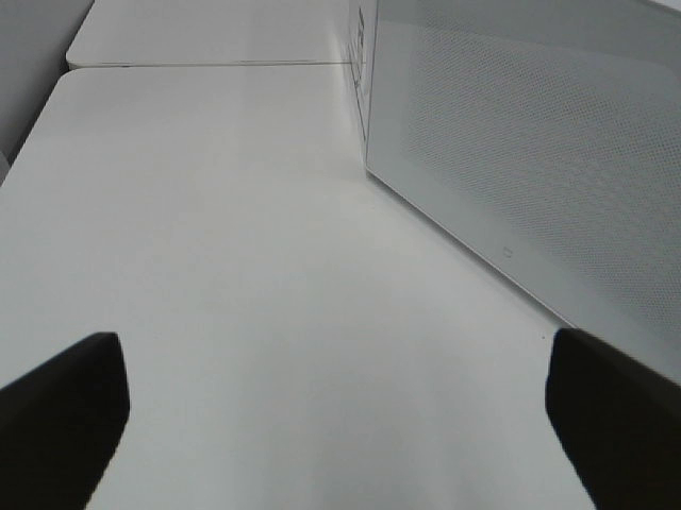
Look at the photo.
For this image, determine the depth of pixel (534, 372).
0.390 m.
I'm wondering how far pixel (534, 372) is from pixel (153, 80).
0.556 m.
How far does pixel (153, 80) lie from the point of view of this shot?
0.669 m.
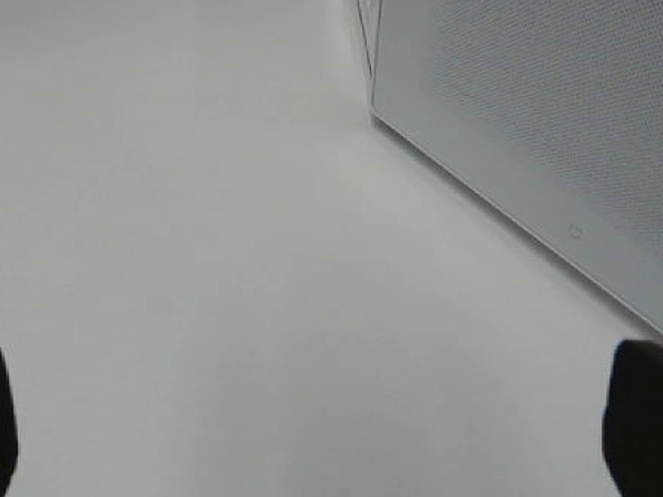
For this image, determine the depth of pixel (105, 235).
0.467 m.
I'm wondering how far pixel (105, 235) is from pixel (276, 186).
0.115 m.
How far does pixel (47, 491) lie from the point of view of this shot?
0.361 m.
